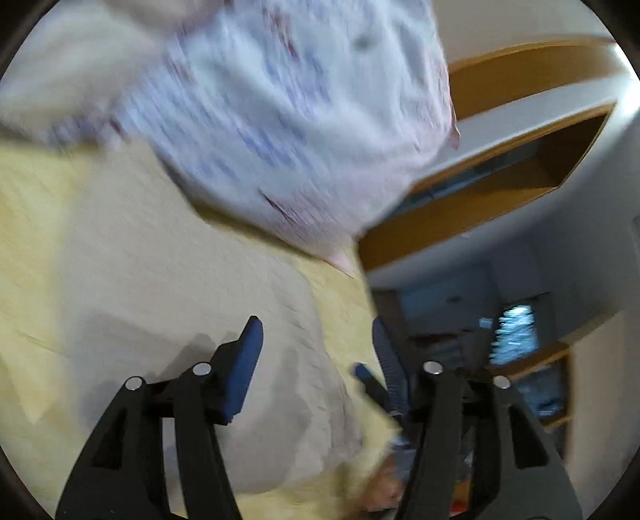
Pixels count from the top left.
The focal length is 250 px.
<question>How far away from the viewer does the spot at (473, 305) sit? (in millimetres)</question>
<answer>3051 millimetres.</answer>
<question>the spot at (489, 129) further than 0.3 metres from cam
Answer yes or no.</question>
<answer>Yes.</answer>
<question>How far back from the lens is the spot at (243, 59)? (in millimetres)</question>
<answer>It's about 127 millimetres away.</answer>
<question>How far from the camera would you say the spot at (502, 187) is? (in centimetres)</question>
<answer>125.5 centimetres or so.</answer>
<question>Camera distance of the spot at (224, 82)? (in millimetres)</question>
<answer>Estimated at 133 millimetres.</answer>
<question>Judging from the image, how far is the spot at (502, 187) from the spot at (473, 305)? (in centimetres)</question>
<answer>~236.6 centimetres</answer>
